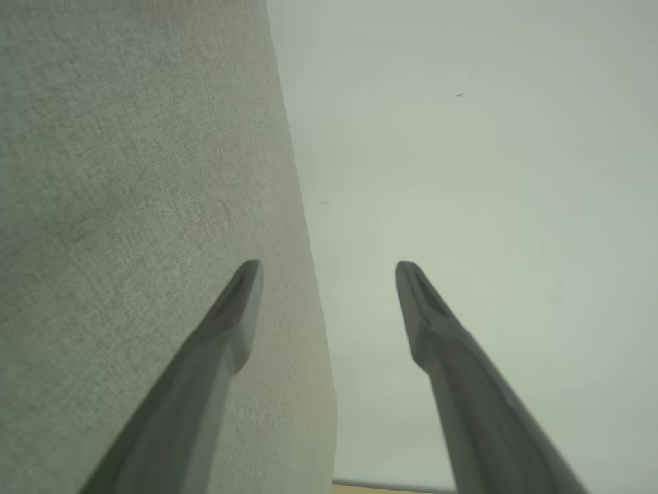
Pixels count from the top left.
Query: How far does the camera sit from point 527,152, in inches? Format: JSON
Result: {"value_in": 23.6}
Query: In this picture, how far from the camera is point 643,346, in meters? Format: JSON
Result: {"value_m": 0.802}
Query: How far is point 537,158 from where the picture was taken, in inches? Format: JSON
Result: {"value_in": 23.7}
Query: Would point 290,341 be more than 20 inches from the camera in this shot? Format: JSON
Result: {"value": false}
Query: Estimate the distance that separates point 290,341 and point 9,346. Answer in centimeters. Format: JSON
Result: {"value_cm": 26.3}
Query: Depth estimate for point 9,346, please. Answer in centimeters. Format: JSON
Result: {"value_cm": 9.6}
